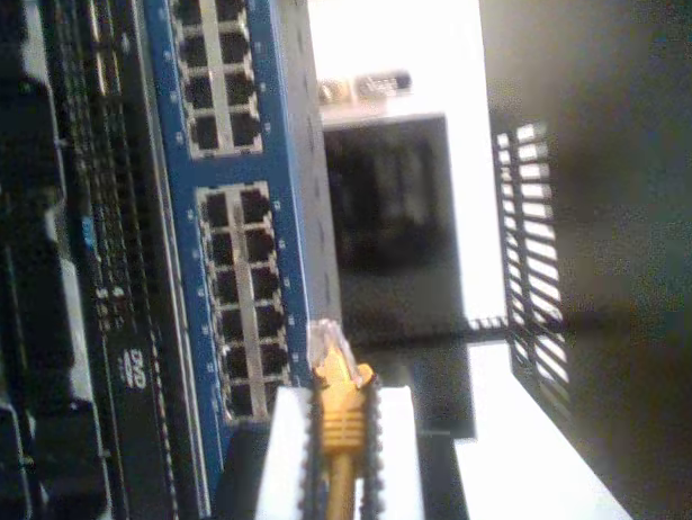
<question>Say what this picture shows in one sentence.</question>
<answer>A gripper holds a yellow network cable with a clear plug near a blue panel of empty network ports, with black equipment marked DVD to the left.</answer>
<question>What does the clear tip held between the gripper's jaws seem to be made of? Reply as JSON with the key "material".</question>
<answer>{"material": "plastic"}</answer>
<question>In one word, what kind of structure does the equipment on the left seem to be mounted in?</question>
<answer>Rack</answer>
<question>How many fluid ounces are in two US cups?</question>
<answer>16 fluid ounces</answer>
<question>Point <522, 115> vs the blue switch @ <235, 212>: is the first one nearer the camera? Answer yes or no.</question>
<answer>no</answer>
<question>Need the farther of point <79, 187> and point <578, 235> from the camera.</question>
<answer>point <578, 235></answer>
<question>Can you estimate how far the blue switch @ <235, 212> is from point <522, 115>, in mm? Just the number.</question>
<answer>322</answer>
